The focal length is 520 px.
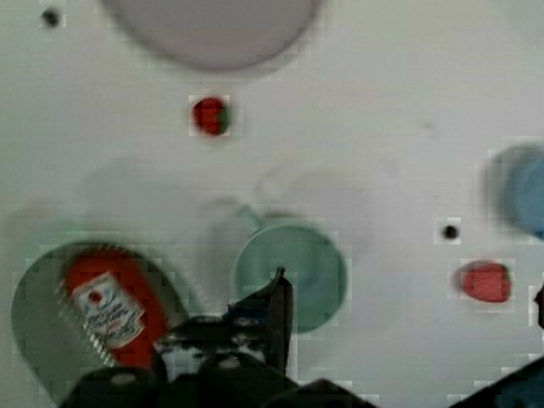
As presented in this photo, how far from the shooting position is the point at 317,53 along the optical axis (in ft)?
1.892

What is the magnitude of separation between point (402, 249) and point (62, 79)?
403 millimetres

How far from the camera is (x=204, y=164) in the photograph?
1.868ft

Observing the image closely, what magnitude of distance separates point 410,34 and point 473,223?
0.221 metres

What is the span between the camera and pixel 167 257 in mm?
579

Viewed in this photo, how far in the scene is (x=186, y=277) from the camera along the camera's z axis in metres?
0.580

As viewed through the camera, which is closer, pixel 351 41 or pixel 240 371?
pixel 240 371

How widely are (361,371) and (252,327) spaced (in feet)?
1.598

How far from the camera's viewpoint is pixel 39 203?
573 millimetres

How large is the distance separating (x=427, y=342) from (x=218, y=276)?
0.240 meters

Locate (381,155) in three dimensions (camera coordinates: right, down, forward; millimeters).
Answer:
(123, -54, 581)

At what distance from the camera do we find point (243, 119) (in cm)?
57.8

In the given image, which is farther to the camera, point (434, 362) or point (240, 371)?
point (434, 362)

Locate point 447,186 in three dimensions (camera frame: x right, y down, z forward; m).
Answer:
(0.196, -0.020, 0.572)

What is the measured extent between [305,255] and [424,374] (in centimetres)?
18.3

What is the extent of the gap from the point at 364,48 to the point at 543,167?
0.770ft

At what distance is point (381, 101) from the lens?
22.85 inches

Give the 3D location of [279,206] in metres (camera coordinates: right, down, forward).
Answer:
(0.008, 0.003, 0.579)

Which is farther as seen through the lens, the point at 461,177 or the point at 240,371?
the point at 461,177

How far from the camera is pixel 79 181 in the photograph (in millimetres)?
571

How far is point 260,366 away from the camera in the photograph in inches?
4.04
